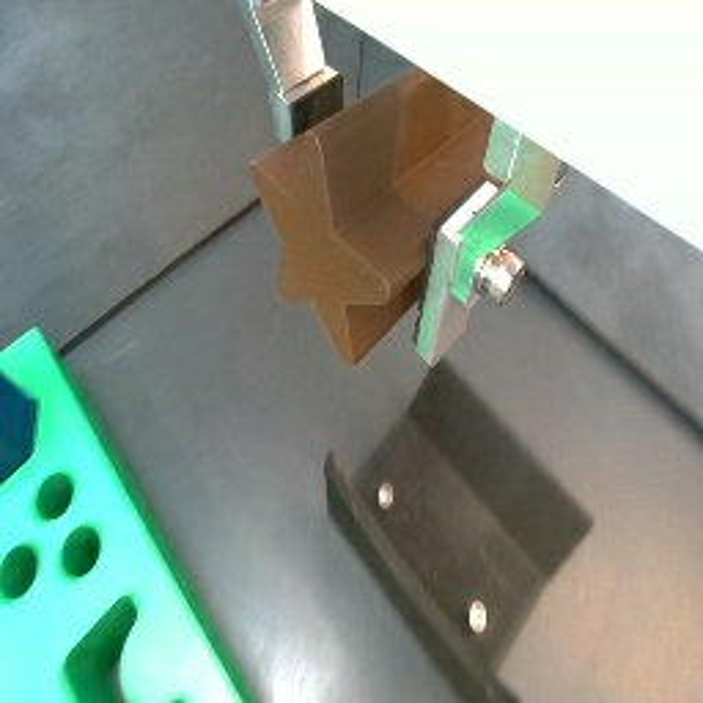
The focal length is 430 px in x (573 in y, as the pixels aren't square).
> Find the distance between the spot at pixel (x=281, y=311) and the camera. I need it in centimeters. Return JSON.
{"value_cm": 35.2}
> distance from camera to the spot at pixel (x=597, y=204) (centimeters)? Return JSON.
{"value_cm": 33.2}
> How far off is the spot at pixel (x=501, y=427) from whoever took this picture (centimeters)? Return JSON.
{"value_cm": 27.2}
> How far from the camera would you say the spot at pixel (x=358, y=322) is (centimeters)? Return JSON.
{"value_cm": 13.4}
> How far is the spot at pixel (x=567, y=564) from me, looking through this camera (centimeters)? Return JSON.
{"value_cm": 27.5}
